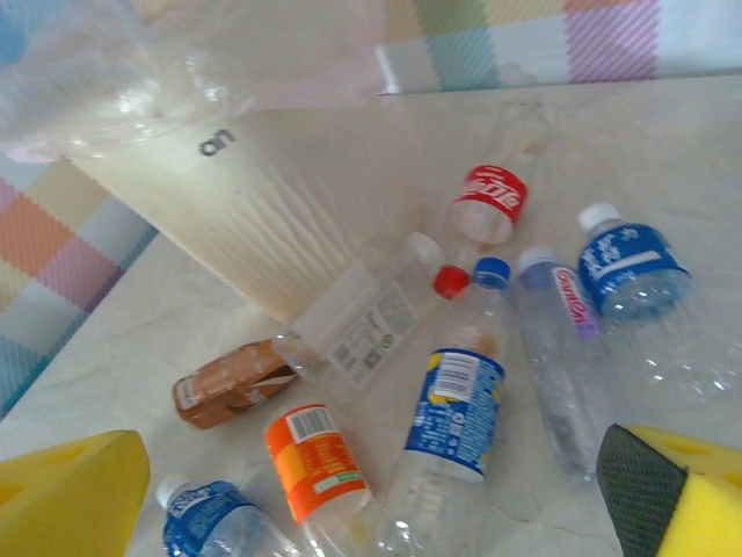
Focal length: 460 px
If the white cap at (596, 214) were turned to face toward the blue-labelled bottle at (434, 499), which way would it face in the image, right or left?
left
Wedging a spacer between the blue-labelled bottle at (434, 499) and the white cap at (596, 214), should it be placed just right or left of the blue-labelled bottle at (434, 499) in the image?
right
